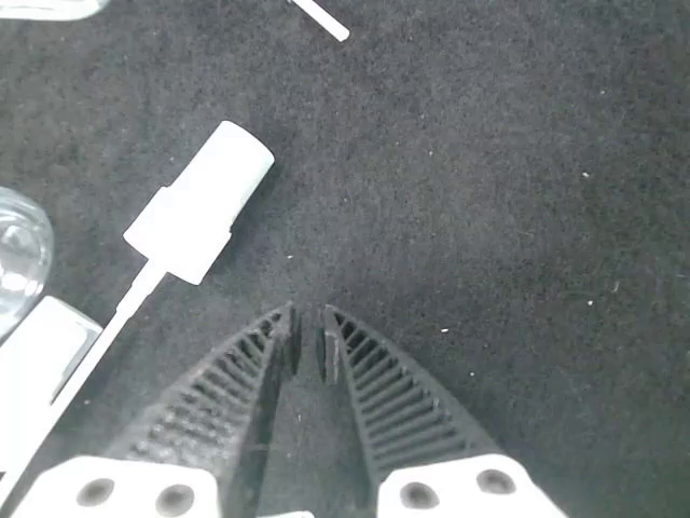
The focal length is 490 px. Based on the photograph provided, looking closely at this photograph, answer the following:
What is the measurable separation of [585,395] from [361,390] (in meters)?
0.073

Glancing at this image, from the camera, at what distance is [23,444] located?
138 millimetres

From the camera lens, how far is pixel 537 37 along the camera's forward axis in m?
0.150

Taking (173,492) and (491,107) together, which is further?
(491,107)

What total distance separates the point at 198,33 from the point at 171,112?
1.07 inches

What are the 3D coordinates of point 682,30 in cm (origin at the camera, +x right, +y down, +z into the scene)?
(10.5, -6.8, 14.8)

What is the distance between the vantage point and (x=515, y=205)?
0.470 ft

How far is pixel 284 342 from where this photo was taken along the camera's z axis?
0.384ft

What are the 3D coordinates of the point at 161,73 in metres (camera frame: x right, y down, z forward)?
(-0.056, -0.056, 0.154)

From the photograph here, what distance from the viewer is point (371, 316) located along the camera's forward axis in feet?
0.463

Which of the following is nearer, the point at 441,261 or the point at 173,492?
the point at 173,492

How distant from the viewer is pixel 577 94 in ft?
0.482

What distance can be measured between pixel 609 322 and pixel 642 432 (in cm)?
3.1

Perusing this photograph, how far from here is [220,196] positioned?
13.7 centimetres

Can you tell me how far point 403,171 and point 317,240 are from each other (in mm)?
33

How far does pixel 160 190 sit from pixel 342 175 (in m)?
0.056

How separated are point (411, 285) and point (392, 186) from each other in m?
0.030

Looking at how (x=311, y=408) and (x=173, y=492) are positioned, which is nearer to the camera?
(x=173, y=492)

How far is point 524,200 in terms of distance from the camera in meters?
0.143

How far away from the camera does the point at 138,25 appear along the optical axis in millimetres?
157

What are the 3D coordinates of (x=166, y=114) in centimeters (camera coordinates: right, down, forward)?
(-5.3, -4.3, 15.2)
